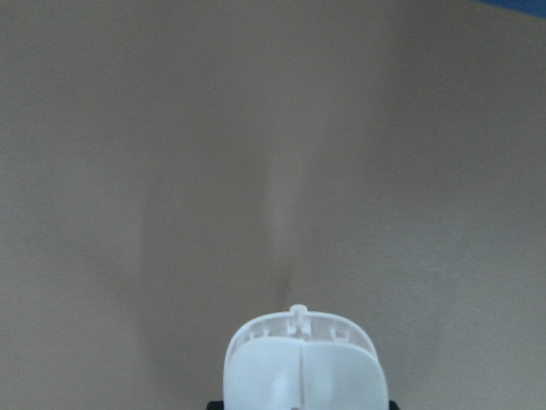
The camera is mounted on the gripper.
Relative to the camera, point (55, 261) sits at a depth of 17.9cm.
From the lens, point (206, 263) is about 19.3cm away.
Comparing point (157, 190) and point (375, 319), the smaller distance from the camera belongs to point (157, 190).
Measured from the camera, point (162, 383) is 21.5cm away.
In this photo, of point (344, 202) and point (267, 369), the more distant one is point (344, 202).
